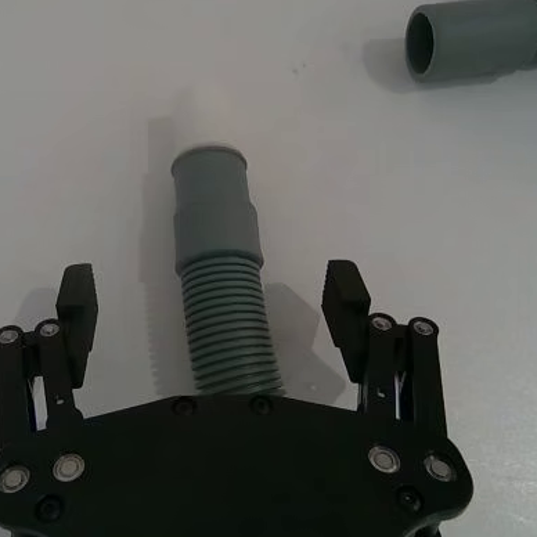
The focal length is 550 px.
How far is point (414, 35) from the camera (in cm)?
19.4
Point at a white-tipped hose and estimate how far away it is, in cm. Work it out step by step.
Pixel: (215, 217)
Edge pixels: (176, 249), (258, 237)
Size in pixels = √((258 − 176)² + (249 − 237)²) = 83 px
Actual size ≈ 2.1 cm
Distance from the camera = focal length × actual size / size in pixels = 550 × 2.1 / 83 = 13.9 cm
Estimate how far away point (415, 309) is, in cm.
15.7
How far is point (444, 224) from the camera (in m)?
0.17
